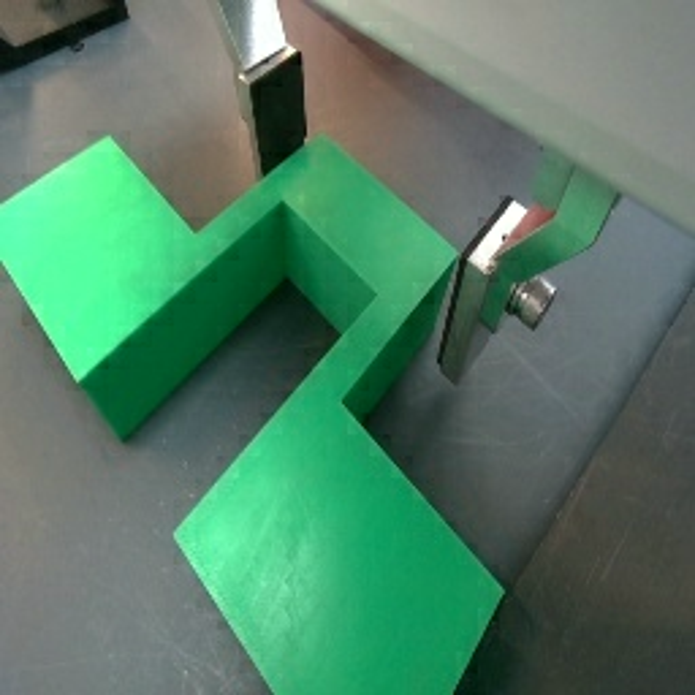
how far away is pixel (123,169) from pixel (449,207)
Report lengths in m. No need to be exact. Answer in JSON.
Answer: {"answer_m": 0.13}
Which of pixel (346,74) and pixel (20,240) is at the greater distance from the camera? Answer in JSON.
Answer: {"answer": "pixel (346,74)"}
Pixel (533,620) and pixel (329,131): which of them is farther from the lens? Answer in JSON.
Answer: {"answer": "pixel (329,131)"}
